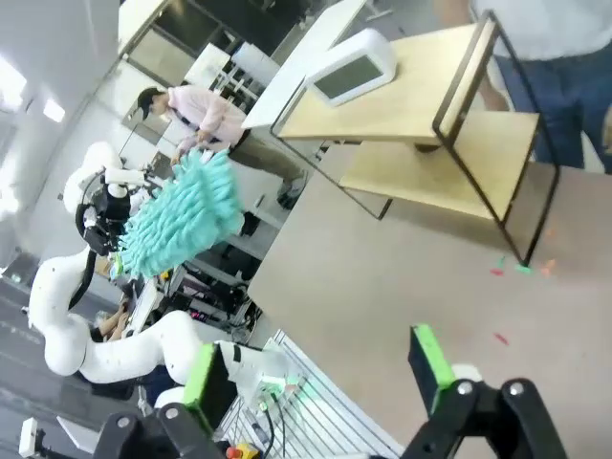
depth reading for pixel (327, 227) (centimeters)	99
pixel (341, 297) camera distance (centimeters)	82
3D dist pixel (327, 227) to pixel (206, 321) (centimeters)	176
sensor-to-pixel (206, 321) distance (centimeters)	241
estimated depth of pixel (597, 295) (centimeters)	39
